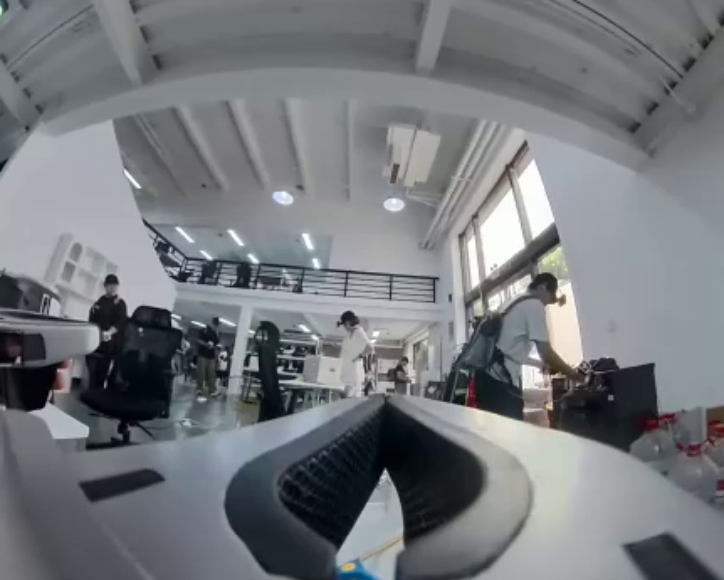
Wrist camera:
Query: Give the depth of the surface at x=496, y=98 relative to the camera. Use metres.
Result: 1.208 m.
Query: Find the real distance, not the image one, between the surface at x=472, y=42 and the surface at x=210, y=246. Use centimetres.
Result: 879.3 cm.
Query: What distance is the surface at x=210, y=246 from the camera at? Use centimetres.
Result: 781.1 cm.
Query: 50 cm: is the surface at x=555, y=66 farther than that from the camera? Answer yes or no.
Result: Yes.
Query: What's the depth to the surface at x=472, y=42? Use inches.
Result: 43.1 in.
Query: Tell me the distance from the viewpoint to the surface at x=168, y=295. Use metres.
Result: 5.112 m.
